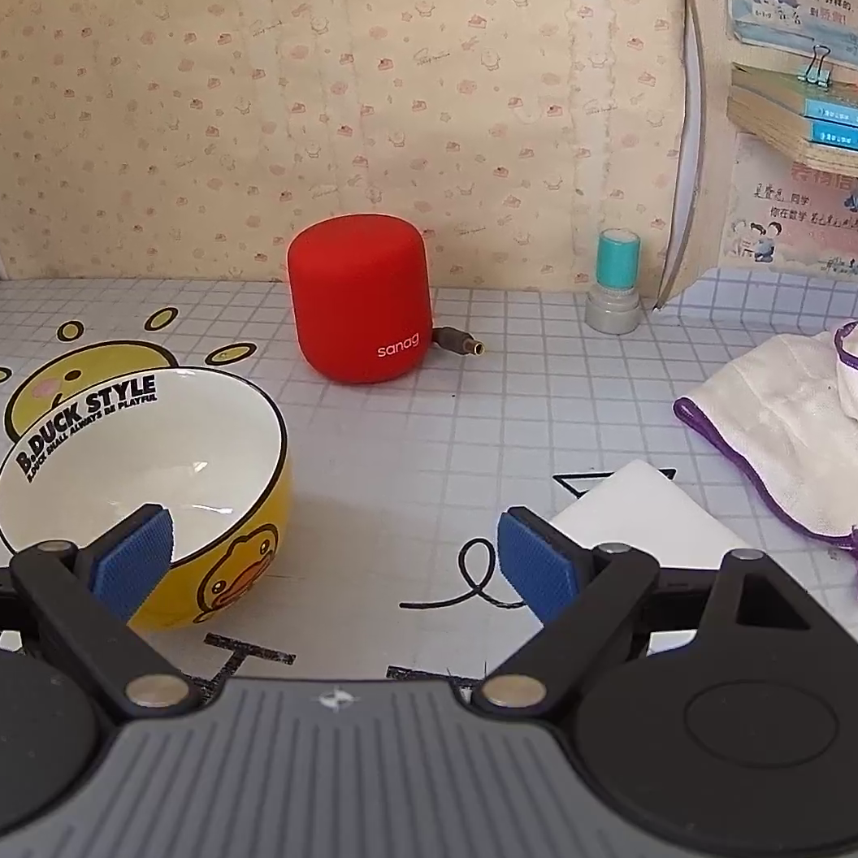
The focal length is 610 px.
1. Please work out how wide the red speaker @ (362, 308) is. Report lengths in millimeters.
76 millimeters
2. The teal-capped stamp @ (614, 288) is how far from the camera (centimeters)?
36.1 centimeters
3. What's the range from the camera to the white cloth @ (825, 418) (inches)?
10.1 inches
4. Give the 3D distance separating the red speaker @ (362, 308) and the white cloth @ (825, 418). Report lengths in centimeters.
27.2 centimeters
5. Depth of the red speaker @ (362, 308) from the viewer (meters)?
0.321 meters
